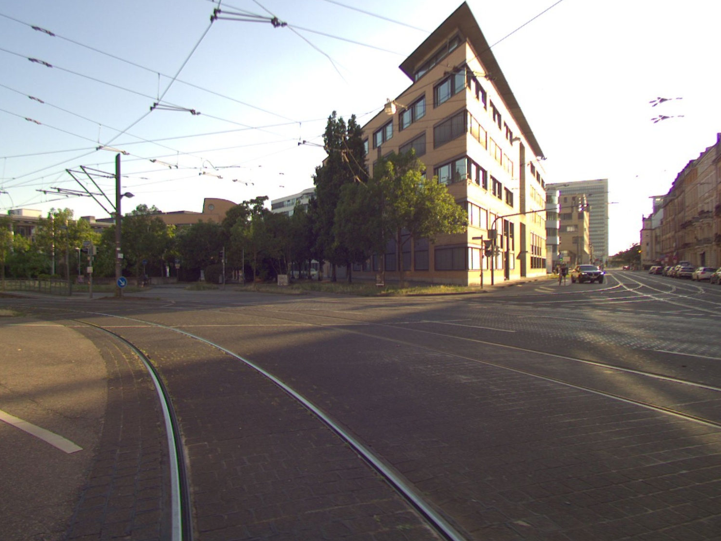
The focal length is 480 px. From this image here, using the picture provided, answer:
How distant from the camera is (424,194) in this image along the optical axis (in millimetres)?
30988

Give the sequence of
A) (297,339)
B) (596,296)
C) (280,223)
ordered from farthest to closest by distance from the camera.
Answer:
(280,223) > (596,296) > (297,339)

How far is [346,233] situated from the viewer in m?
32.8

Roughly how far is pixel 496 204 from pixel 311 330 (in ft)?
137

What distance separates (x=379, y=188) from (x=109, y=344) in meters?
23.7

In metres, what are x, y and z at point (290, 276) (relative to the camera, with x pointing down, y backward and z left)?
(0.62, -48.48, 7.15)

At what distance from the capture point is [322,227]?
138 ft

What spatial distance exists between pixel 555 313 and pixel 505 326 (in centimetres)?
388

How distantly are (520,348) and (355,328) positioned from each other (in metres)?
4.11

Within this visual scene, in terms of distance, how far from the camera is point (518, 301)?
20.6 meters

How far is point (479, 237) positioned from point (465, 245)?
3.20m

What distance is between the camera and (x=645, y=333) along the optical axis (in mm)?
10492

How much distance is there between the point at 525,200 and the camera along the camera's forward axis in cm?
6889

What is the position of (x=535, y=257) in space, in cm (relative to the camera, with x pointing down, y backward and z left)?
(-200, -7950, -2774)

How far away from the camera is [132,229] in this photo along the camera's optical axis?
44570 mm

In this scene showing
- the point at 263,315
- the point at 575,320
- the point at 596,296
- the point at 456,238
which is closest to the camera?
the point at 575,320

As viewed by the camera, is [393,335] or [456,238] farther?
[456,238]

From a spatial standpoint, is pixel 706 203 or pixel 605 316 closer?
pixel 605 316

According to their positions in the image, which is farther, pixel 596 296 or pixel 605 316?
pixel 596 296

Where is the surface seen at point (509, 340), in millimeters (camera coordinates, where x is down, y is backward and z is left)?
(1318, -9675, -2891)

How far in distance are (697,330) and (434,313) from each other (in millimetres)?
6549

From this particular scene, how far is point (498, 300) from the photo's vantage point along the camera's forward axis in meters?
20.7

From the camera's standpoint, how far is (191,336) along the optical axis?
34.1ft
